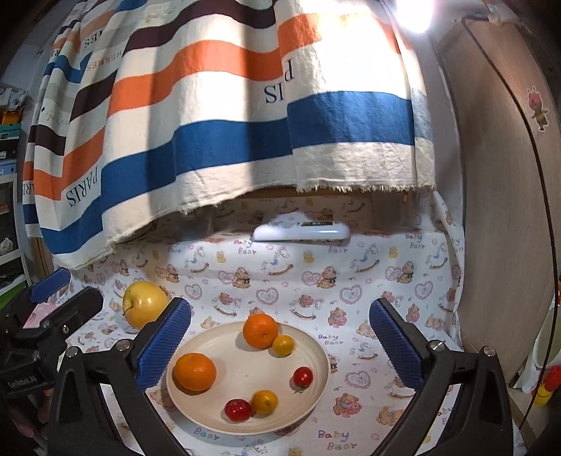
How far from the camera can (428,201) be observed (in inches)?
12.56

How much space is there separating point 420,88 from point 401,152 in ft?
0.315

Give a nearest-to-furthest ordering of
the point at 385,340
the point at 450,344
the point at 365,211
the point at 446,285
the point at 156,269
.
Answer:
the point at 385,340 → the point at 450,344 → the point at 446,285 → the point at 156,269 → the point at 365,211

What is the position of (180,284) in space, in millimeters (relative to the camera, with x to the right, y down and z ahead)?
(-179, 86, 349)

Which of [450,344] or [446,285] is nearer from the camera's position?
[450,344]

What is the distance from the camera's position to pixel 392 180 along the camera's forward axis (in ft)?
0.716

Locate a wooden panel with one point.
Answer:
[498, 175]

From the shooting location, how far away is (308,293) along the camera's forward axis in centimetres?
32.5

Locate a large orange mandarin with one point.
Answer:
(195, 371)

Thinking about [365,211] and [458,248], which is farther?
[365,211]

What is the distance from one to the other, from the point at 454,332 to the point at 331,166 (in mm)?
331

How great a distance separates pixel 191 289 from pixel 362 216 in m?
0.340

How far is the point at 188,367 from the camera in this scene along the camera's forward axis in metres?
0.192

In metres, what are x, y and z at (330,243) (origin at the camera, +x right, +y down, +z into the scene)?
(0.072, 0.011, 0.302)

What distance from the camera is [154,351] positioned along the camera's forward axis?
6.7 cm

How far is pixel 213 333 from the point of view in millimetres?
289

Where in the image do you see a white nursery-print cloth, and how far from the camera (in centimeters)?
(368, 281), 31.2 centimeters

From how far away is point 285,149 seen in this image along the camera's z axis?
0.329m

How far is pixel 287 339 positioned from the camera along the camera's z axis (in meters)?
0.264

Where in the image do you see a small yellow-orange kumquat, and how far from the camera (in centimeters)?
[283,344], 25.9 centimeters

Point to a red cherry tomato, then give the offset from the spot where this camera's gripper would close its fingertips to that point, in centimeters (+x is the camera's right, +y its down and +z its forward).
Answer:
(302, 376), offset (2.4, 12.1, 7.5)

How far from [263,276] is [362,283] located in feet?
0.508

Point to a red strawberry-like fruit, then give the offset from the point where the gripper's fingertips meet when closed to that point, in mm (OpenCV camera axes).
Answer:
[238, 409], offset (-42, 132, 28)
